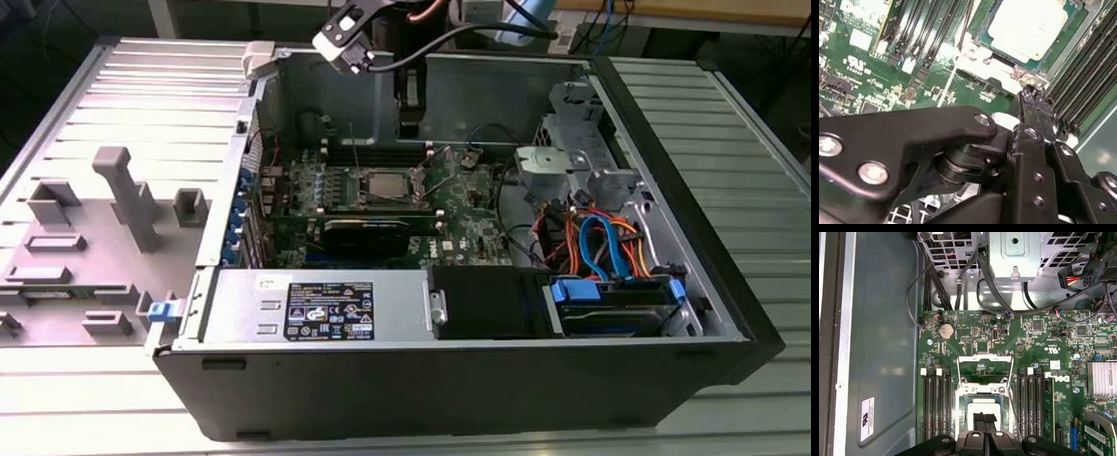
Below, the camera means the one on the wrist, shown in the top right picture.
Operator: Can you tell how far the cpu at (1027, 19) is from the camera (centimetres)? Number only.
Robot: 21.1
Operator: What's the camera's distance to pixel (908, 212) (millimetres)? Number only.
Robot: 245
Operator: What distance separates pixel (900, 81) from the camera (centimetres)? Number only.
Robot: 25.4
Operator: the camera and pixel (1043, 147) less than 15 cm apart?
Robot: yes
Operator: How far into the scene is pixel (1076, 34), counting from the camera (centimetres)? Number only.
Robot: 21.9
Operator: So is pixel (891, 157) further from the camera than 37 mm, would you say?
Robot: yes
